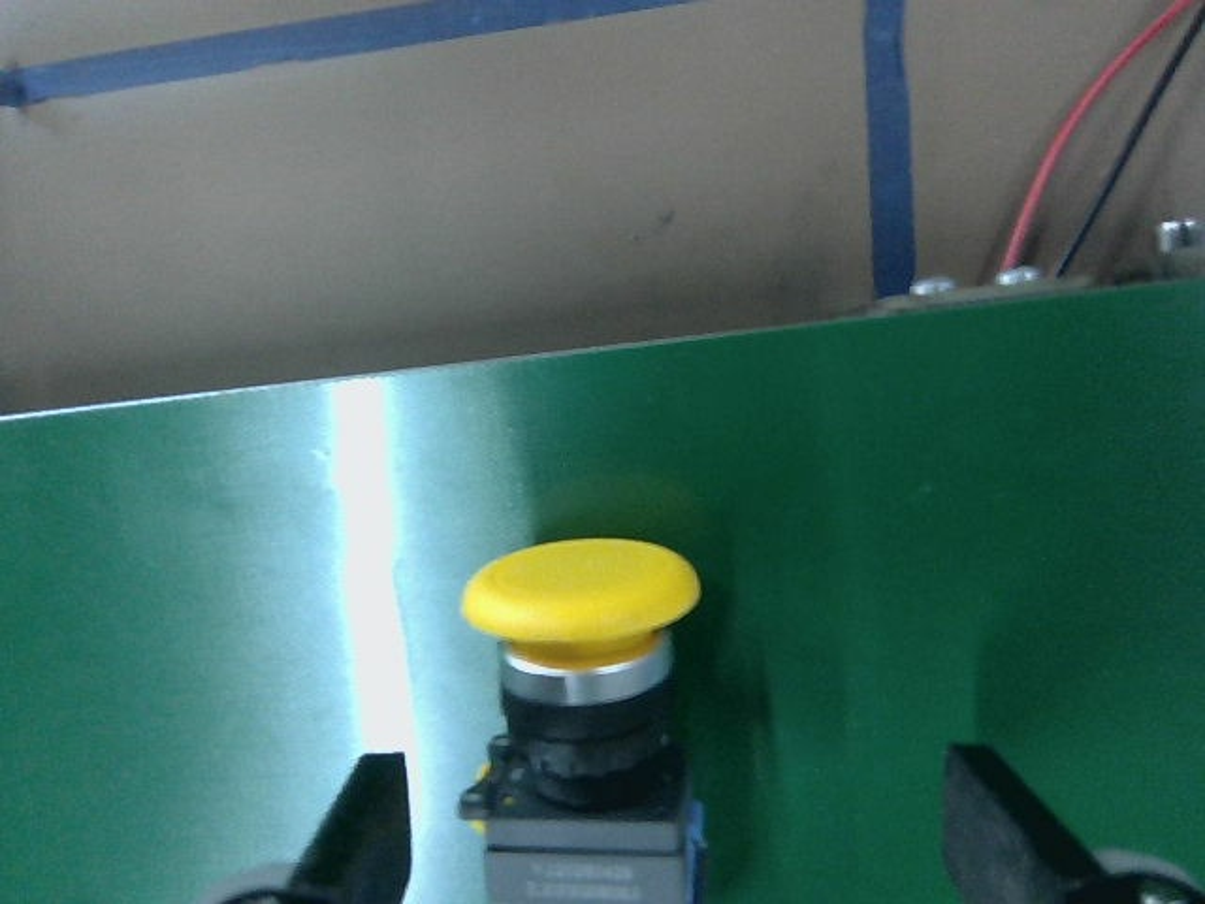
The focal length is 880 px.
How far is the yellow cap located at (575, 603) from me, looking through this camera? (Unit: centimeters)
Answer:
14.4 centimeters.
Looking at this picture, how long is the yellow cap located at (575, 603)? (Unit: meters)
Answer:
0.040 meters.
